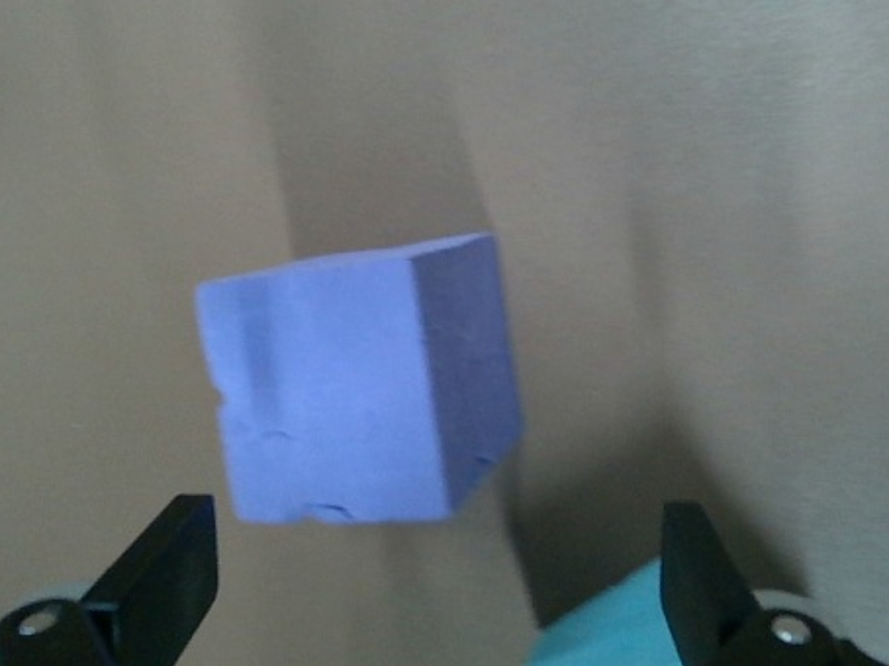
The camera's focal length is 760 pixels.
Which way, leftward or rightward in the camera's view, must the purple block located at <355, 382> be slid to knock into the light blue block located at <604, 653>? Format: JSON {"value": "rightward"}
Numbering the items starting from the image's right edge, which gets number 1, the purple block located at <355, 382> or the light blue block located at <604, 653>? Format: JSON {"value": "the light blue block"}
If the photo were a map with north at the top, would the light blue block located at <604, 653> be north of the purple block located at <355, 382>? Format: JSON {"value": "no"}
